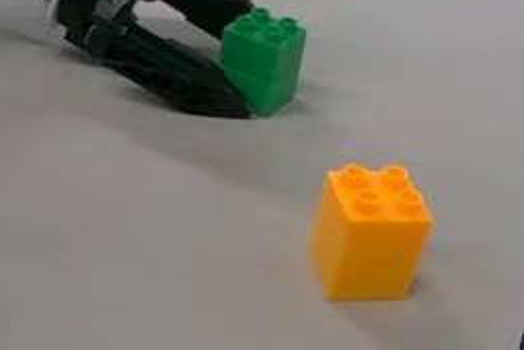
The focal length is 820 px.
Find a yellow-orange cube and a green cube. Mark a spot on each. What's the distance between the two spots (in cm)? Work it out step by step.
Yellow-orange cube: pixel (377, 221), depth ≈ 27.3 cm
Green cube: pixel (262, 52), depth ≈ 37.8 cm
Gap across the image ≈ 8.8 cm
Depth gap = 37.8 − 27.3 = 10.5 cm
Distance = √(gap across the image² + depth gap²) = √(8.8² + 10.5²) = 13.7 cm
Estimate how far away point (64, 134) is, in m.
0.363
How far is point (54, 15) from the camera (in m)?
0.392
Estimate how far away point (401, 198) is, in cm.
27.6
